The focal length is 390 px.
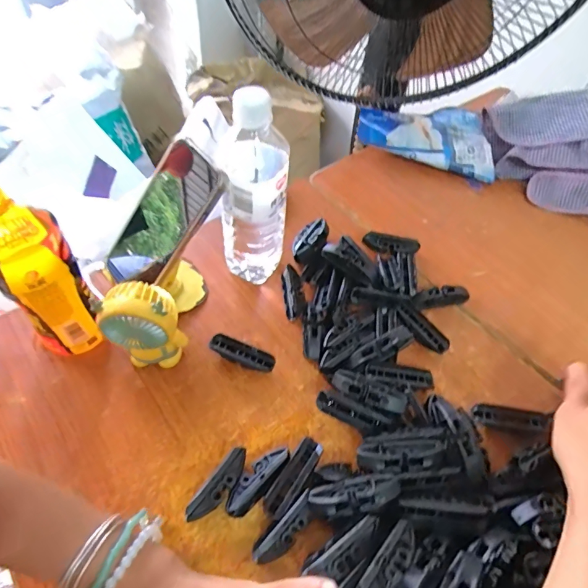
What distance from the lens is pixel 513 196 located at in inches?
23.99

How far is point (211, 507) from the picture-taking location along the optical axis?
1.064 ft

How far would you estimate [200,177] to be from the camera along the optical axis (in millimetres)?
402

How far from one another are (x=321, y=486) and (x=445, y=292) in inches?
10.61

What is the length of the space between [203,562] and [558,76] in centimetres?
93.2

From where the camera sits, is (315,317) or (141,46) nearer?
(315,317)

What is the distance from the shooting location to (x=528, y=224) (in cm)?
58.1

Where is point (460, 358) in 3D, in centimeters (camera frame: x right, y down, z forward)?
(18.2, 7.2, 43.9)

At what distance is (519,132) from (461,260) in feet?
0.87

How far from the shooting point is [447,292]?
1.560ft

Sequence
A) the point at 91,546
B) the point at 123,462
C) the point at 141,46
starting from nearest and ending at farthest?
the point at 91,546
the point at 123,462
the point at 141,46

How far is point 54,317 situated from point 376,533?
0.33 meters

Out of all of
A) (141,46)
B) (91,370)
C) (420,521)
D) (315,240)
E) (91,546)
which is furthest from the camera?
(141,46)

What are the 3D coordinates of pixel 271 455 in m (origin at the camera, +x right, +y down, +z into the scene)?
(-0.020, 0.146, 0.349)

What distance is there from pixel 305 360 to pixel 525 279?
315 millimetres

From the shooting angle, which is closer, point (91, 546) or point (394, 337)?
point (91, 546)

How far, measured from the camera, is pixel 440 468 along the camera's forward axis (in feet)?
1.08

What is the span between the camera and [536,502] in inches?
12.78

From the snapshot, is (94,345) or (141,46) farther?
(141,46)

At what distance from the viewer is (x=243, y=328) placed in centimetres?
45.2

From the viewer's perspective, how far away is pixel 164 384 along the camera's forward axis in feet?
1.31

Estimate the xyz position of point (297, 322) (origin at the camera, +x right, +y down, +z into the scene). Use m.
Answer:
(0.004, 0.033, 0.447)

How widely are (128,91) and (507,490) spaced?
1.14 meters
